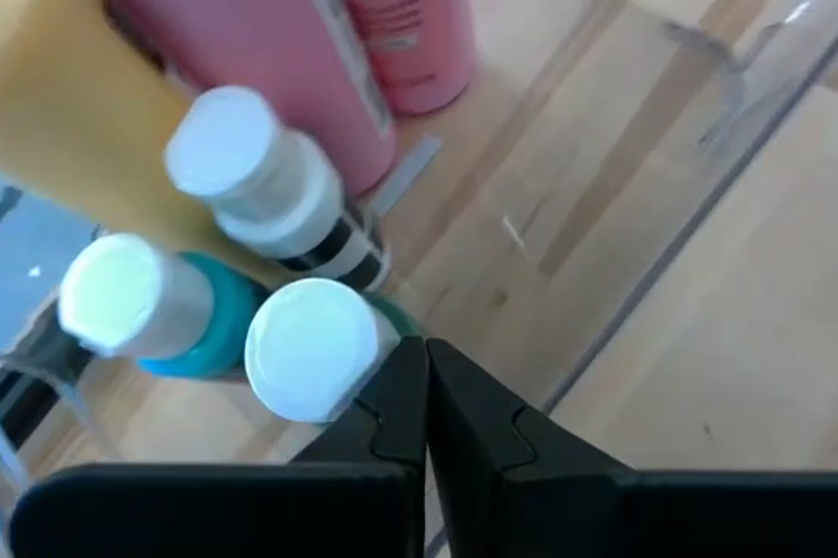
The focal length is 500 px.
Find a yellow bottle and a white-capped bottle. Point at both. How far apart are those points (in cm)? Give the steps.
Yellow bottle: pixel (14, 79), depth ≈ 9.1 cm
White-capped bottle: pixel (242, 161), depth ≈ 11.0 cm
Gap across the image ≈ 3.8 cm
Depth gap = 11.0 - 9.1 = 1.9 cm
Straight-line distance = √(gap across the image² + depth gap²) = √(3.8² + 1.9²) = 4.2 cm
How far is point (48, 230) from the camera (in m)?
0.257
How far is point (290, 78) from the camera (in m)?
0.139
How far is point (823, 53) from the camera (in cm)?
18.0
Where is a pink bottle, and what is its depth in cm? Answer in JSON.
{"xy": [280, 47], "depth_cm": 12.9}
